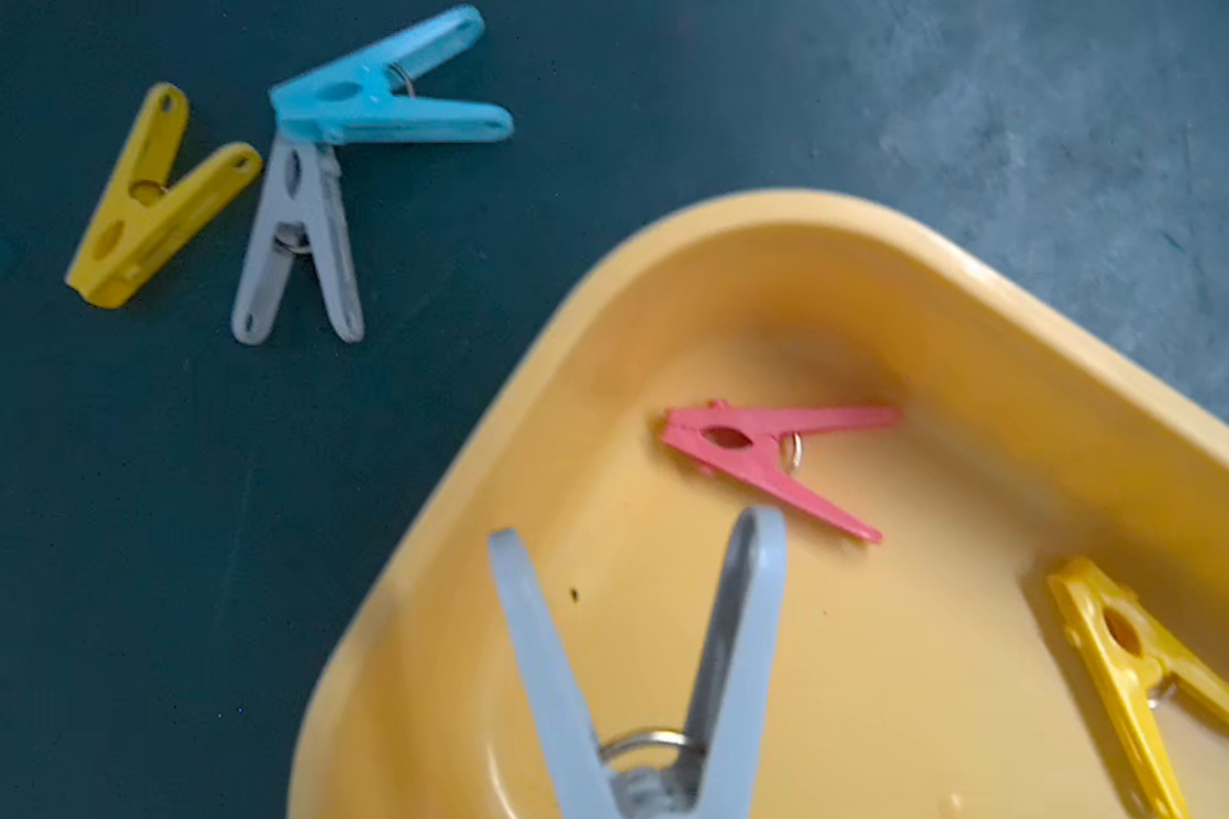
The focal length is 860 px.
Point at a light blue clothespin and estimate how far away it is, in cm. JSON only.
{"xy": [351, 102], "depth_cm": 20.9}
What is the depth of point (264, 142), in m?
0.23
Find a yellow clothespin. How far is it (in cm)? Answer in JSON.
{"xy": [1132, 655], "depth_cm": 19.5}
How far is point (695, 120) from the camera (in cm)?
21.9
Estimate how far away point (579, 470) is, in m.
0.20
